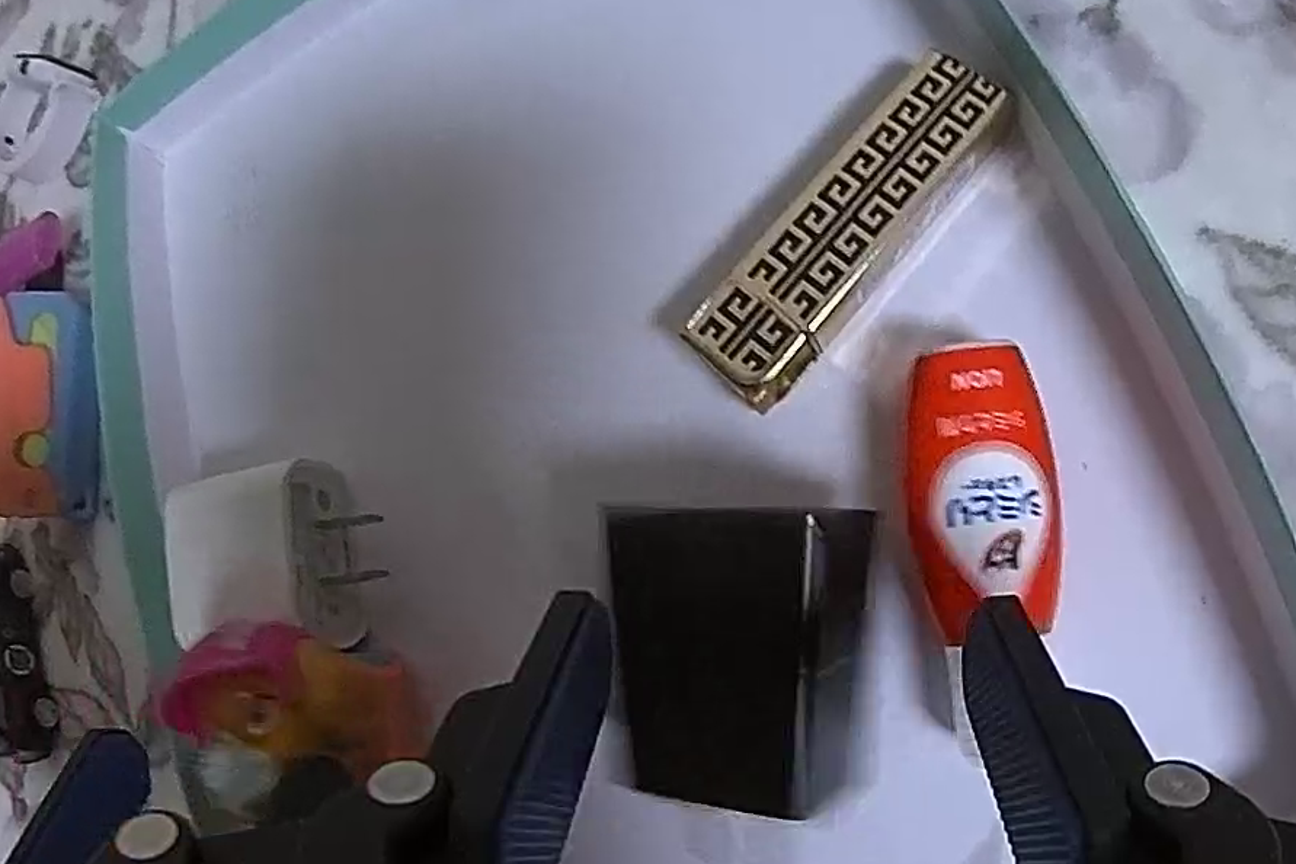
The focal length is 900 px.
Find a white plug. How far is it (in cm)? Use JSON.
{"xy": [249, 533], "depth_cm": 16.6}
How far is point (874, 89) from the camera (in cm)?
18.9
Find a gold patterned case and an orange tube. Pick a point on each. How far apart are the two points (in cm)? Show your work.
Gold patterned case: pixel (847, 224), depth ≈ 16.7 cm
Orange tube: pixel (978, 476), depth ≈ 14.7 cm
Gap in the image plane ≈ 5.0 cm
Depth gap = 16.7 - 14.7 = 2.0 cm
Distance = √(gap in the image plane² + depth gap²) = √(5.0² + 2.0²) = 5.4 cm
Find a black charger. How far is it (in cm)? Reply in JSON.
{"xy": [739, 648], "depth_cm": 13.6}
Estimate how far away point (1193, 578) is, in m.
0.156
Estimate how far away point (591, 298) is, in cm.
19.0
